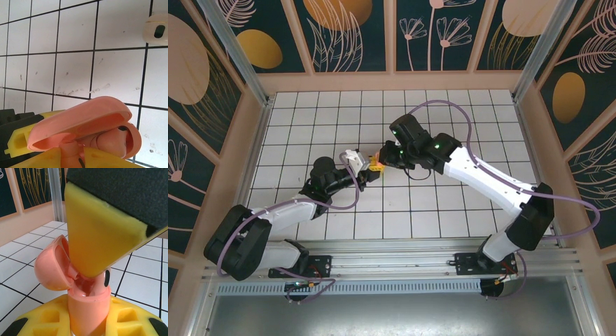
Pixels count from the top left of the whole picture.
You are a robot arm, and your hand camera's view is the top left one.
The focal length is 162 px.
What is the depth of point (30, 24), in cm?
43.8
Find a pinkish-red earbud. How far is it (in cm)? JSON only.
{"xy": [70, 160], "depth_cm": 8.7}
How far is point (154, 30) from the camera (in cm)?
24.6
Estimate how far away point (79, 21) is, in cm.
34.8
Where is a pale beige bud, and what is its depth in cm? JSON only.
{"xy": [162, 29], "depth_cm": 23.8}
